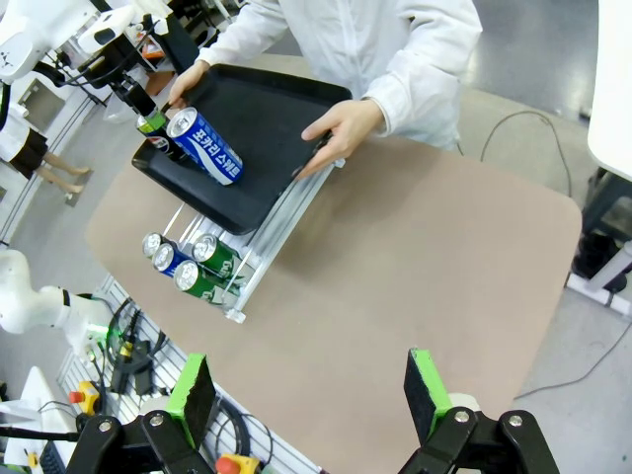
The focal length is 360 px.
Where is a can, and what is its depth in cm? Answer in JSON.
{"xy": [194, 280], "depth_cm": 54.9}
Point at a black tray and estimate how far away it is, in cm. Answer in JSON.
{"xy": [260, 109], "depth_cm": 62.0}
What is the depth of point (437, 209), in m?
0.595
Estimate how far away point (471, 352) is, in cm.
48.6
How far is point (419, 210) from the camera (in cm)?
61.3
